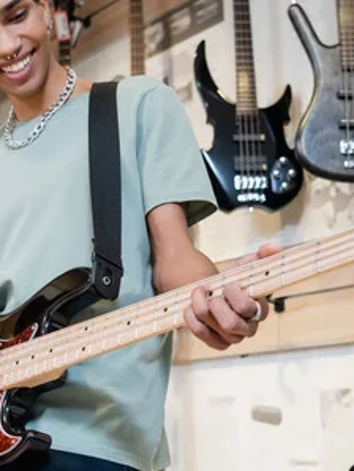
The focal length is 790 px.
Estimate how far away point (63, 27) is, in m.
2.500
